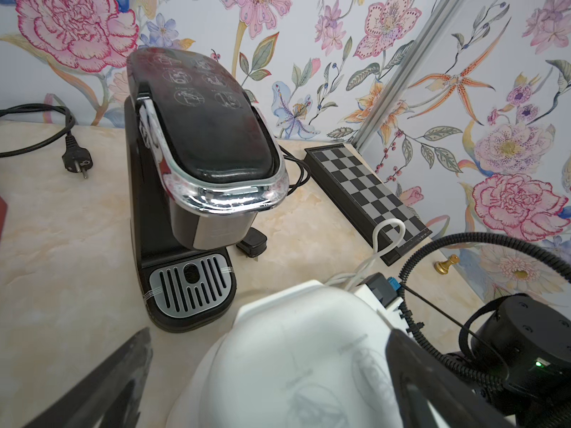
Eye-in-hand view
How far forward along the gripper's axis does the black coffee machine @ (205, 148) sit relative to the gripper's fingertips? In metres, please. About 0.098 metres
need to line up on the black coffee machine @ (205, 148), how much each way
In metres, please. 0.043 metres left and 0.049 metres up
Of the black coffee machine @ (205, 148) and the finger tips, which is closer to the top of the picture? The black coffee machine @ (205, 148)
